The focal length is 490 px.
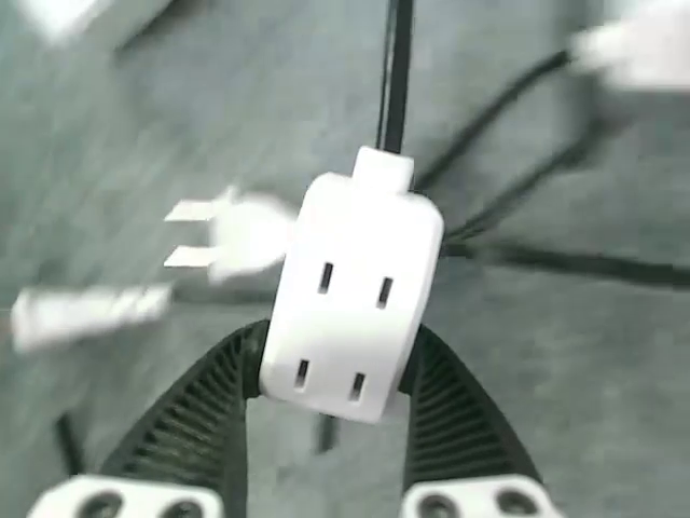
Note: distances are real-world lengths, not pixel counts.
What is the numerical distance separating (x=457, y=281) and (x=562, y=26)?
0.078 m

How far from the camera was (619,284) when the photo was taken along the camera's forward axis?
0.453 ft

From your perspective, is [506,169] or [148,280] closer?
[506,169]

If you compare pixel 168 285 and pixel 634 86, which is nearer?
pixel 634 86

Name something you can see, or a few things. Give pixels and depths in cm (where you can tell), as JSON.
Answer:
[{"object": "blurred plug", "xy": [232, 233], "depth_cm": 16.1}, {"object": "white held block", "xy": [356, 274]}, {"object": "black cord", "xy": [395, 65]}]

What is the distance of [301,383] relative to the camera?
0.108m

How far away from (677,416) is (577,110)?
0.090 meters

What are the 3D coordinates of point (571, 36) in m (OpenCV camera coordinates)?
(0.065, -0.061, 0.138)

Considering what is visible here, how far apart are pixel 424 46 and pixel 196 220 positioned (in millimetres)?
90

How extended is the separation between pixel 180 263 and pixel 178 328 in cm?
2.2

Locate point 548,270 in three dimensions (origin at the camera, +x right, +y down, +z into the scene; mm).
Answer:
(60, 5, 141)

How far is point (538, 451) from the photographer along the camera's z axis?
0.467ft

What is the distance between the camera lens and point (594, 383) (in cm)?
14.0

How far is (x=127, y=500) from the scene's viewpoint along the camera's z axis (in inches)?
2.83

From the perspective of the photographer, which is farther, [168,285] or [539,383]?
[168,285]

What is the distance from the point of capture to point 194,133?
0.527ft

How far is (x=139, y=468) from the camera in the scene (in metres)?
0.079

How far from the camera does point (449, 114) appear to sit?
14.4cm
